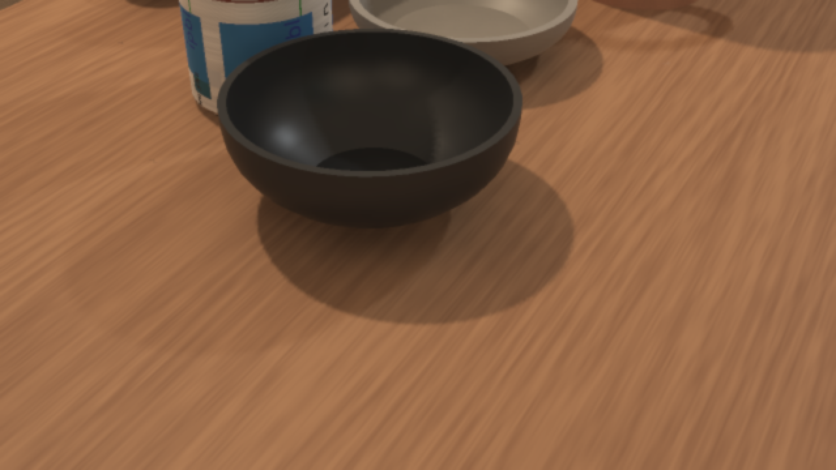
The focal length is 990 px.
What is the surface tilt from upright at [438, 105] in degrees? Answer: 41
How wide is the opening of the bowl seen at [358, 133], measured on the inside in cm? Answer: 11
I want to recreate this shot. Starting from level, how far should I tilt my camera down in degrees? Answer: 37
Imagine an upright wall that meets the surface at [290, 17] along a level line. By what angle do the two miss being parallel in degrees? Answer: 0
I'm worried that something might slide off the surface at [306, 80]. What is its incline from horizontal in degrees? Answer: 68
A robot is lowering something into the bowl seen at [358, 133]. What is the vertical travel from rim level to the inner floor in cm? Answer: 4
